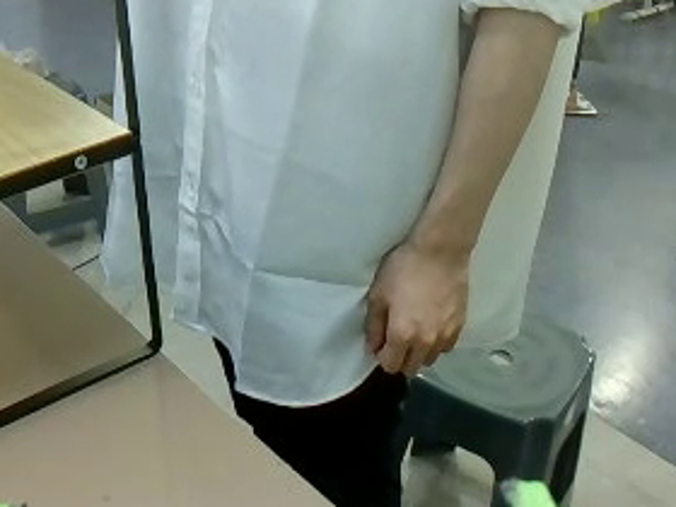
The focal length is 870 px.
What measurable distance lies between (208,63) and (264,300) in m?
0.204

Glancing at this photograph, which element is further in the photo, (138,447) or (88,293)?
(88,293)

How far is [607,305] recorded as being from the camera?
2021 mm

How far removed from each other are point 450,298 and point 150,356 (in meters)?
0.226

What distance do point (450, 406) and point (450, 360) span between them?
7.2cm

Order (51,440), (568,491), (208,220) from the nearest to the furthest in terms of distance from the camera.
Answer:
(51,440) < (208,220) < (568,491)

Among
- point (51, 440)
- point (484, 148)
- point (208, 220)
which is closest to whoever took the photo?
point (51, 440)

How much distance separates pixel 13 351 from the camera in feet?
1.883

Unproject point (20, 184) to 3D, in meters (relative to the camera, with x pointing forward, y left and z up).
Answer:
(0.452, 0.172, 0.038)

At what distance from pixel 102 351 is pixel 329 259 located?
8.24 inches

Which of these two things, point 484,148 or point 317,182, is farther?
point 317,182

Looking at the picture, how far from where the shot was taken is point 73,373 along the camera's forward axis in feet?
1.831

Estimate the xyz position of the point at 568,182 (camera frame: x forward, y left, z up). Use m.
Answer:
(2.546, -0.693, 0.212)

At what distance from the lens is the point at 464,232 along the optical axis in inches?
25.24

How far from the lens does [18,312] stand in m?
0.614

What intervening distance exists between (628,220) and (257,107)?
1.918m

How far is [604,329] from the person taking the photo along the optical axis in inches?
76.39

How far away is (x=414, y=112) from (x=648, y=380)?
1355 millimetres

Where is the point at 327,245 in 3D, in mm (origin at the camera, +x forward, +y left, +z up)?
(699, 8, 7)

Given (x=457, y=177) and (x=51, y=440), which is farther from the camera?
(x=457, y=177)

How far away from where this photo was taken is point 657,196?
2.489 meters

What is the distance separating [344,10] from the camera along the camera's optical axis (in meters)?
0.619

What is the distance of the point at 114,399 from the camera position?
0.538 metres
